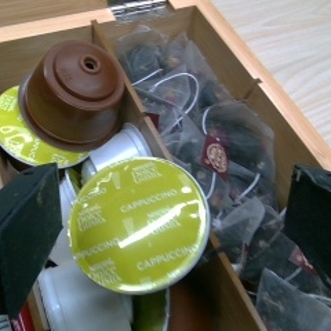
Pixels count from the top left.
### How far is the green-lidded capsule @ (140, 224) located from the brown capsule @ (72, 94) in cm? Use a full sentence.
The vector from the green-lidded capsule @ (140, 224) to the brown capsule @ (72, 94) has a length of 6.3 cm.

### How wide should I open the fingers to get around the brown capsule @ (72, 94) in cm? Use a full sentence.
For the brown capsule @ (72, 94), the width is 4.8 cm.

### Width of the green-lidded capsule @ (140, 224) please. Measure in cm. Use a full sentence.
The breadth of the green-lidded capsule @ (140, 224) is about 5.3 cm.

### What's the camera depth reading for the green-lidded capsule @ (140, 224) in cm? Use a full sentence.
Measured from the camera, the green-lidded capsule @ (140, 224) is 11.0 cm away.

